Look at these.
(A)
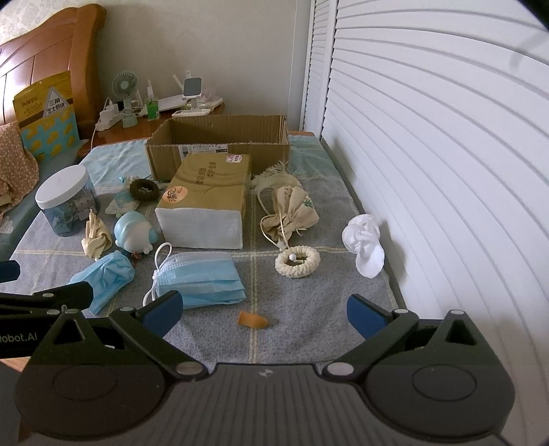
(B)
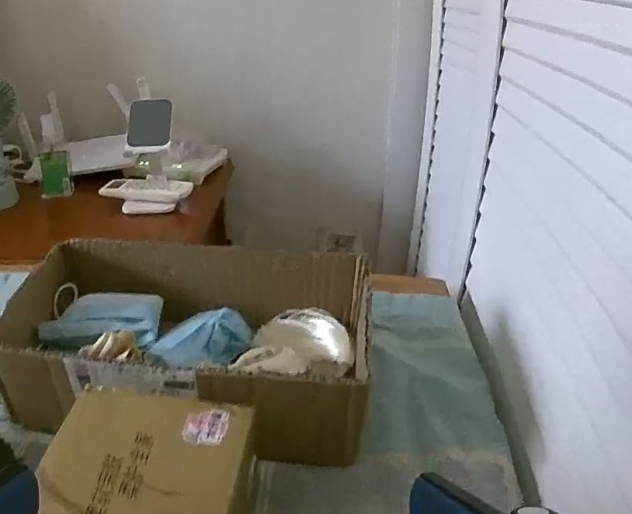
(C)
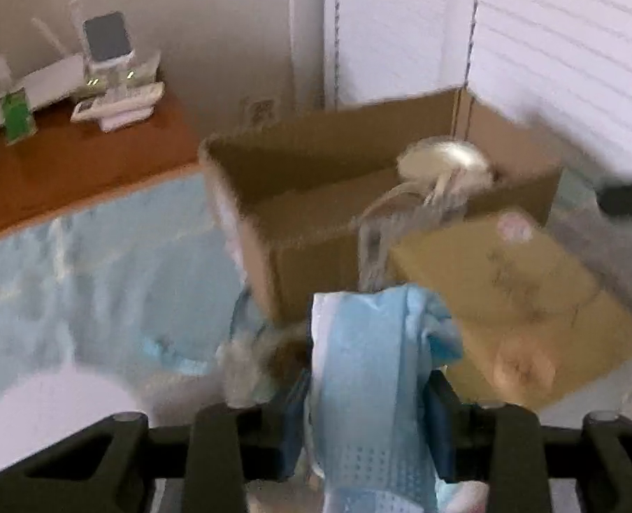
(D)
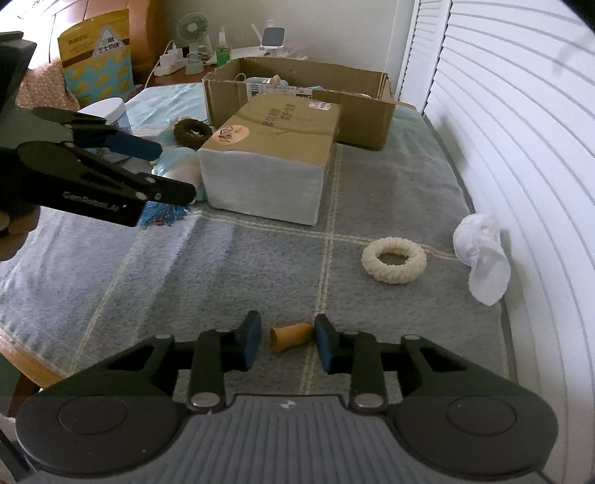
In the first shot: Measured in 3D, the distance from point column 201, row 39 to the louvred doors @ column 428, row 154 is 99.1 cm.
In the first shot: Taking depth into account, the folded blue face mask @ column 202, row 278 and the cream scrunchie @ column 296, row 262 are 10.4 cm apart.
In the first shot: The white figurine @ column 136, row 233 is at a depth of 26.2 cm.
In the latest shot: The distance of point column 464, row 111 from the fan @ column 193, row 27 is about 77.8 cm.
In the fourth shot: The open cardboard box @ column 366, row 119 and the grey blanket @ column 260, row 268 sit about 20.4 cm from each other.
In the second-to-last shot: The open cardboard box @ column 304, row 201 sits 40.8 cm from the camera.
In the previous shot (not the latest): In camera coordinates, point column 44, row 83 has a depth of 72.4 cm.
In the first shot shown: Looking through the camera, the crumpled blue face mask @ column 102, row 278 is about 22.5 cm away.
